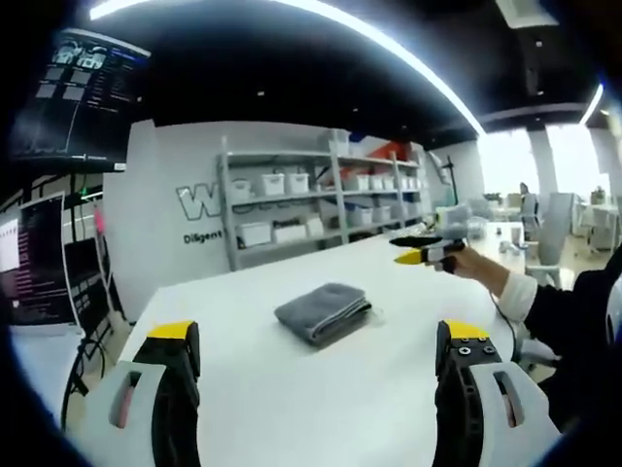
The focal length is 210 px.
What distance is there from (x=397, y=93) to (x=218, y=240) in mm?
3549

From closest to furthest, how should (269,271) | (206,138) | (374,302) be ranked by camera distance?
(374,302) < (269,271) < (206,138)

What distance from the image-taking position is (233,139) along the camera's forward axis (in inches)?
103.13

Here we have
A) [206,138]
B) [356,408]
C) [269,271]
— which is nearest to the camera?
[356,408]

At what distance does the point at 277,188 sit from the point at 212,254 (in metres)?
1.24

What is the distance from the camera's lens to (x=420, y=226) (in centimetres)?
139.9

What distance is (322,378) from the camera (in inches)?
10.86

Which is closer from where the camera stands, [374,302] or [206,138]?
[374,302]

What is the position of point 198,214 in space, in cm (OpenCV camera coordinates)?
(-151.7, -24.6, 239.7)

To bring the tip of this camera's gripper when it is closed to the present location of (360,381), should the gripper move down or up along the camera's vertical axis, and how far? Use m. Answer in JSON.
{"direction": "down", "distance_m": 0.180}

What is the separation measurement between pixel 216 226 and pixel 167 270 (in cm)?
91.2

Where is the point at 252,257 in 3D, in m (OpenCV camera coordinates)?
(-0.846, 0.324, 2.702)

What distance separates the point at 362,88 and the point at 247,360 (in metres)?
3.29

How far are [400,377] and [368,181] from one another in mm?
3330

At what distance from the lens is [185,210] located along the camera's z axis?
2289 millimetres

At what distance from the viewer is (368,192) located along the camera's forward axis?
3196 millimetres

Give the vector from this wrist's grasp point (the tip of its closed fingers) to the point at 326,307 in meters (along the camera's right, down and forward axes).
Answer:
(0.028, 0.112, 0.307)

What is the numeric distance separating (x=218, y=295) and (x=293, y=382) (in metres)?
0.59

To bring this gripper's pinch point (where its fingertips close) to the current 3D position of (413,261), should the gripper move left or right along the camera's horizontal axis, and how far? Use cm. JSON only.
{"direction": "right", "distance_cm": 18.2}

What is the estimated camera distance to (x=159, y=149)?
200.9 centimetres

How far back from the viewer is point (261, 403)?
0.22 m

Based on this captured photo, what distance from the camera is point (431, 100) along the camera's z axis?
275.1 cm

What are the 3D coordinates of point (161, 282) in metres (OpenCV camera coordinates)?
(-1.977, 0.637, 2.081)

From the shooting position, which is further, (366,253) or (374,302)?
(366,253)

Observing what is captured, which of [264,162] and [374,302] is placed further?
[264,162]

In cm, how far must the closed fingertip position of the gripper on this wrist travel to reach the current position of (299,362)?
27.7

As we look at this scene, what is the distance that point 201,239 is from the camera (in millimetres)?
2420
